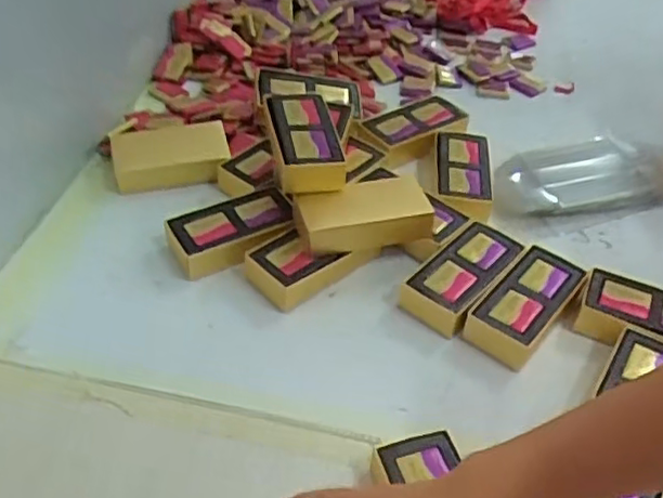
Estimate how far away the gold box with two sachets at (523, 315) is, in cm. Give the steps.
Endpoints: (557, 255), (485, 353)
Physical size ≈ 10.3 cm
Apparent size = sqrt((557 - 485)^2 + (353 - 255)^2) = 122 px
Focal length ≈ 690 px
Distance from the camera = focal length * physical size / apparent size = 690 * 10.3 / 122 = 58.3 cm
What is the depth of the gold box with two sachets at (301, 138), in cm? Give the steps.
Endpoints: (295, 94), (316, 192)
Physical size ≈ 9.1 cm
Apparent size = sqrt((316 - 295)^2 + (192 - 94)^2) = 100 px
Distance from the camera = focal length * physical size / apparent size = 690 * 9.1 / 100 = 62.8 cm
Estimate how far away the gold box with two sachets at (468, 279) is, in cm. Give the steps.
Endpoints: (493, 228), (418, 320)
Physical size ≈ 10.4 cm
Apparent size = sqrt((493 - 418)^2 + (320 - 228)^2) = 119 px
Distance from the camera = focal length * physical size / apparent size = 690 * 10.4 / 119 = 60.3 cm
